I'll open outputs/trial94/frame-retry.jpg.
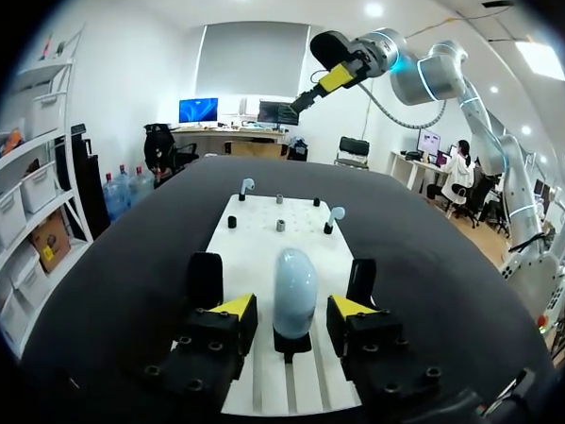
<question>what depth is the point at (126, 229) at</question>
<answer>218 millimetres</answer>
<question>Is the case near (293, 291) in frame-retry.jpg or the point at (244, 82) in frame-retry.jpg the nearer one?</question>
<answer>the case near (293, 291) in frame-retry.jpg</answer>
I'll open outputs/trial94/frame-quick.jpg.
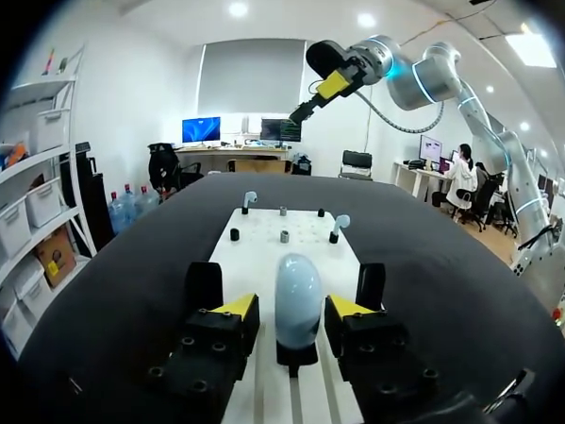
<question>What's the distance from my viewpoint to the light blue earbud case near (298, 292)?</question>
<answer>86 millimetres</answer>
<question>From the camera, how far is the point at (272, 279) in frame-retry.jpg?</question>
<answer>171 millimetres</answer>
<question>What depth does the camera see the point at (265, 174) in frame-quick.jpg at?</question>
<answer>646 millimetres</answer>
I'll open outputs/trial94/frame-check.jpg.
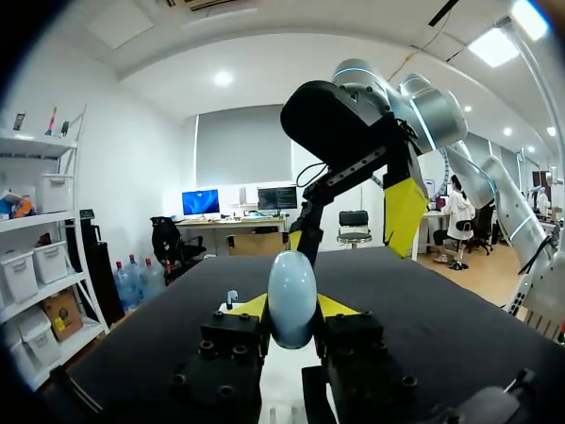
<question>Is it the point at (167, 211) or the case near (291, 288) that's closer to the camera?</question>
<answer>the case near (291, 288)</answer>
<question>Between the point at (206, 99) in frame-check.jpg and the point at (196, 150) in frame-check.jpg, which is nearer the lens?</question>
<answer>the point at (206, 99) in frame-check.jpg</answer>
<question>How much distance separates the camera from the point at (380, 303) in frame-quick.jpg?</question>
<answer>122 millimetres</answer>
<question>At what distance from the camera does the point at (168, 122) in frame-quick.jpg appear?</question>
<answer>2294 millimetres</answer>
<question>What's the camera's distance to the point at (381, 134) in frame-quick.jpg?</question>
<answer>2498 millimetres</answer>
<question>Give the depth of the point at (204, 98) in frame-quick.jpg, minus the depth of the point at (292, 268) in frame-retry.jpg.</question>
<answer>2374 millimetres</answer>
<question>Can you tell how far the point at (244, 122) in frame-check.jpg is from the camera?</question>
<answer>2855 millimetres</answer>
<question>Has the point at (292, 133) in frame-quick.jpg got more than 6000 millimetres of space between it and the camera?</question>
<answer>no</answer>
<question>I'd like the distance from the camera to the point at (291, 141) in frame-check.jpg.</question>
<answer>2832 millimetres</answer>
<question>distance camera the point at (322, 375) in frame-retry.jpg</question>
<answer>92 millimetres</answer>
